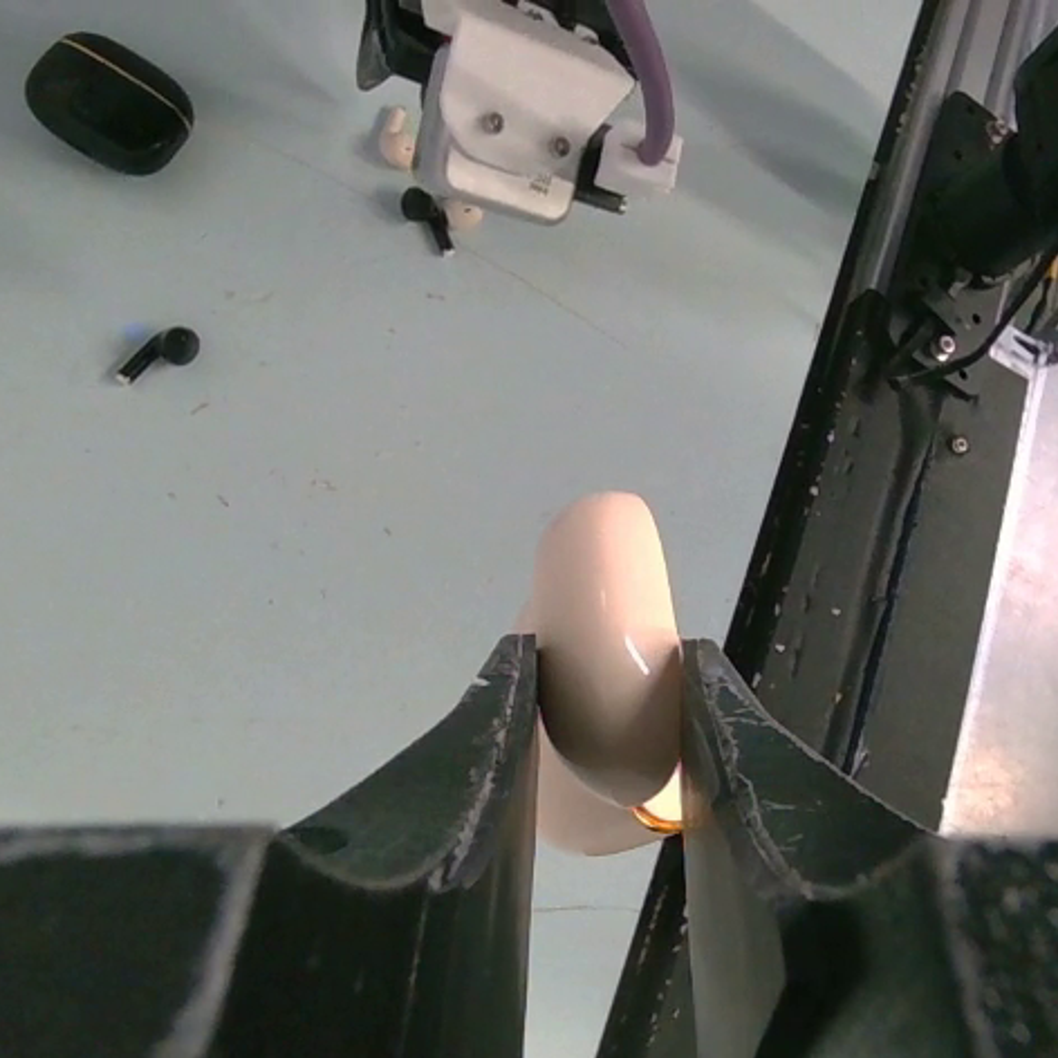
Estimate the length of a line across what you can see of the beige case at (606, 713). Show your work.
Physical size ≈ 6.2 cm
Opposite edges: (585, 496), (620, 853)
Size in pixels = √((620 − 585)² + (853 − 496)²) = 359 px
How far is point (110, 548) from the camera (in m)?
0.35
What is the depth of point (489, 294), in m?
0.43
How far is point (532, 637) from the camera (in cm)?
14.7
